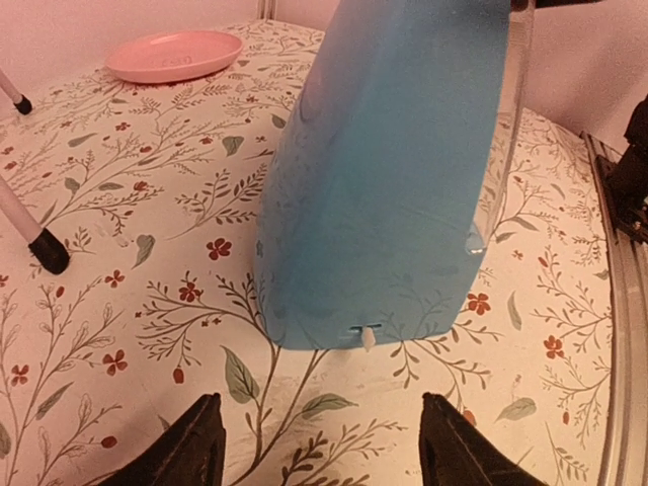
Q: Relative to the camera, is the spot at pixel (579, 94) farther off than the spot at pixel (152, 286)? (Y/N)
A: Y
